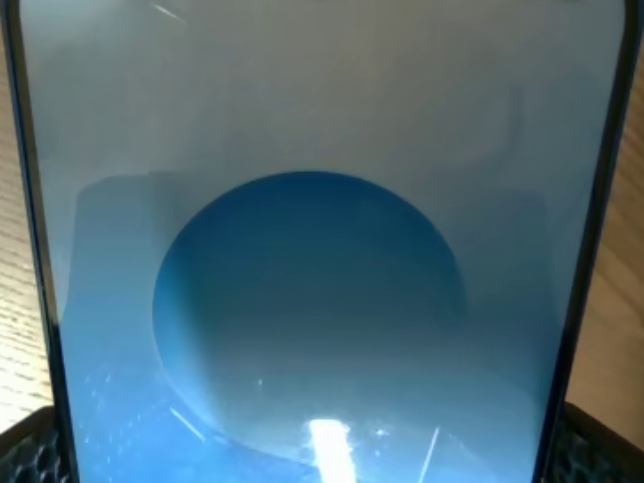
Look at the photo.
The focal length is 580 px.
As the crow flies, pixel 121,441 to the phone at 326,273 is 42 millimeters.
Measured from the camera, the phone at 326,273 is 79 millimeters away.
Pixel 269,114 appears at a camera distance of 71 millimeters.
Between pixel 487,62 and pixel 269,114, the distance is 27 millimeters.
